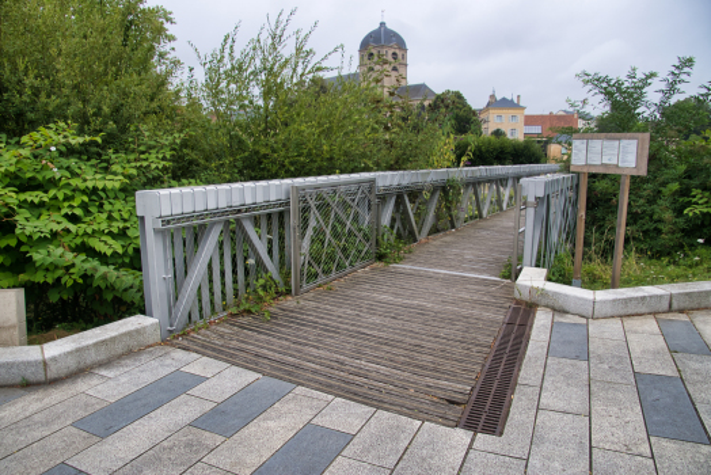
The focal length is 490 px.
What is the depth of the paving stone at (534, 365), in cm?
347.3
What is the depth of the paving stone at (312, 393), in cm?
305.1
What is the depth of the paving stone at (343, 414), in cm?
279.5
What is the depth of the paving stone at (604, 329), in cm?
407.4
